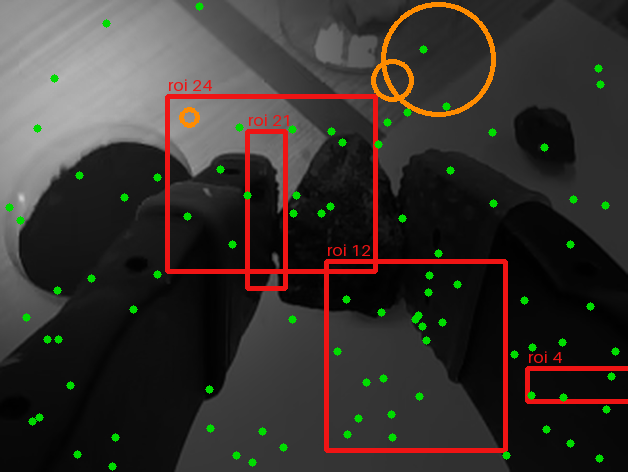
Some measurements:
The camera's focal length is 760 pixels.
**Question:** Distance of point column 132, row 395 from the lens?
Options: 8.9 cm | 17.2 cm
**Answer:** 8.9 cm

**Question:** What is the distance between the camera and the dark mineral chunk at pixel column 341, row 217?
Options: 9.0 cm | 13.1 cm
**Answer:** 13.1 cm

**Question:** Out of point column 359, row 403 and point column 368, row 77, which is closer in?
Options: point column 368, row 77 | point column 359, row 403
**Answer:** point column 359, row 403

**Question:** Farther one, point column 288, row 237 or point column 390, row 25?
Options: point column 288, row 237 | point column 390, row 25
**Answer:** point column 390, row 25

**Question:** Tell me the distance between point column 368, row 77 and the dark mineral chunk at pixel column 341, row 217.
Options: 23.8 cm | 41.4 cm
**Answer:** 23.8 cm

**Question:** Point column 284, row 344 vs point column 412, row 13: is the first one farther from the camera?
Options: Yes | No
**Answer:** No

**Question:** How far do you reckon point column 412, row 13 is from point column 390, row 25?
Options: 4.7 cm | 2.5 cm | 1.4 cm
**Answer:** 1.4 cm

